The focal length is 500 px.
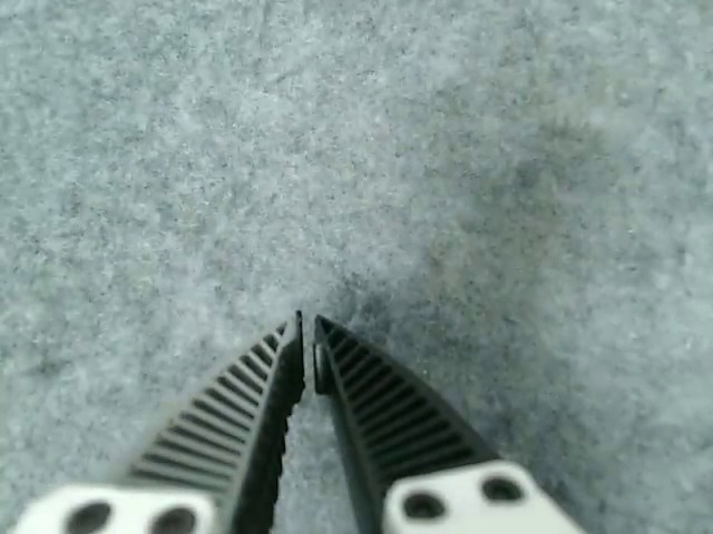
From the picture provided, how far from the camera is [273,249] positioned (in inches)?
6.18

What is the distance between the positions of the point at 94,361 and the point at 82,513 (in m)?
0.089

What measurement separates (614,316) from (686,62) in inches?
3.69

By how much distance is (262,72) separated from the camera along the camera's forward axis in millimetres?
173

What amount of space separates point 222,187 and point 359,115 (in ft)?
0.169

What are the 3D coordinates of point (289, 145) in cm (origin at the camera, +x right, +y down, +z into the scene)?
(-2.2, -4.1, 16.6)

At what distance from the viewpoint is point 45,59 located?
173 mm

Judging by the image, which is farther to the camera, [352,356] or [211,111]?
[211,111]

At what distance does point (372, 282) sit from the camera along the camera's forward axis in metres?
0.155

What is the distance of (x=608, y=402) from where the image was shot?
0.148 meters

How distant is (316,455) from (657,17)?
0.613 feet

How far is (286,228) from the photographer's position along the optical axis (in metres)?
0.159

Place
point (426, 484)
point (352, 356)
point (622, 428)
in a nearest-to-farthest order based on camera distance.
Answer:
point (426, 484) < point (352, 356) < point (622, 428)

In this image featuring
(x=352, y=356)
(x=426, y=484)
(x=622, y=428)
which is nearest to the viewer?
(x=426, y=484)

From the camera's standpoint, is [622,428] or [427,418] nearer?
[427,418]

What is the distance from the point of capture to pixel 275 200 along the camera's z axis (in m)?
0.161

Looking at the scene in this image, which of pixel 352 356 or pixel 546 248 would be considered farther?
pixel 546 248

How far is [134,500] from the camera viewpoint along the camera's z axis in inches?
2.77

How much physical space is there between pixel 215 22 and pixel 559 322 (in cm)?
15.3

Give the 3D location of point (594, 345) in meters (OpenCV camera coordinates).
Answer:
(0.072, 0.023, 0.151)

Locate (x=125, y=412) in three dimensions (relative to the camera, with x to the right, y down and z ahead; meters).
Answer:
(-0.066, 0.041, 0.146)

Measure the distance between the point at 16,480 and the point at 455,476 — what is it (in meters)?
0.132

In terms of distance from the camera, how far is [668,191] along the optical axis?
16.2cm
